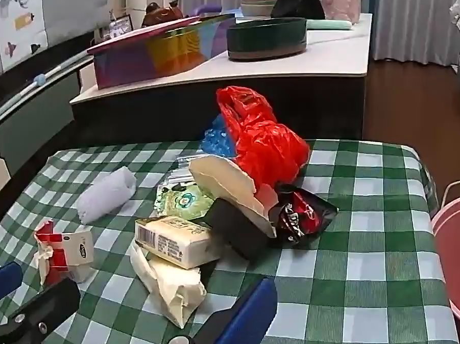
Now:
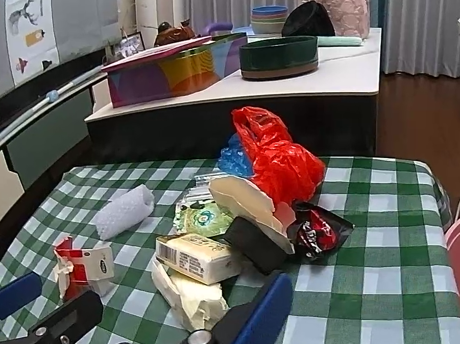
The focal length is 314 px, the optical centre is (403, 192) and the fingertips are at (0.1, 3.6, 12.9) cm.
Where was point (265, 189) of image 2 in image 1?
[247, 170]
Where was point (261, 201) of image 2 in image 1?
[242, 182]
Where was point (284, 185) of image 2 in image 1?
[267, 166]
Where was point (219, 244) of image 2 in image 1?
[200, 227]
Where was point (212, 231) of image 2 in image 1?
[193, 213]
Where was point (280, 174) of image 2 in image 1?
[263, 154]
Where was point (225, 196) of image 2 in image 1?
[206, 177]
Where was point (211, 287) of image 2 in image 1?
[190, 271]
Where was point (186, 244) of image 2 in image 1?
[165, 227]
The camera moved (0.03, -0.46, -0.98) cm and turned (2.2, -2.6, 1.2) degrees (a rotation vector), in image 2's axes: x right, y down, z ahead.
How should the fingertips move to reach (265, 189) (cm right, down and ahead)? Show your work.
Match in image 1: (247, 170)
Lens distortion: too large to triangulate
Estimated depth ≈ 27.2 cm
Right of the camera ≈ -12.9 cm
Down from the camera ≈ -0.3 cm
Offset = (right, down, depth) - fingertips = (-12.9, -0.3, 27.2) - (0.1, 3.6, 12.9) = (-13.0, -3.9, 14.3) cm
Between the fingers? no
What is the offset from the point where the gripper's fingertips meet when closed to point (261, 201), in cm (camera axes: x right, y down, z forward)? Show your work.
Match in image 1: (242, 182)
Lens distortion: too large to triangulate
Estimated depth ≈ 23.3 cm
Right of the camera ≈ -11.4 cm
Down from the camera ≈ 0.7 cm
Offset = (right, down, depth) - fingertips = (-11.4, 0.7, 23.3) - (0.1, 3.6, 12.9) = (-11.5, -2.9, 10.4) cm
Between the fingers? no
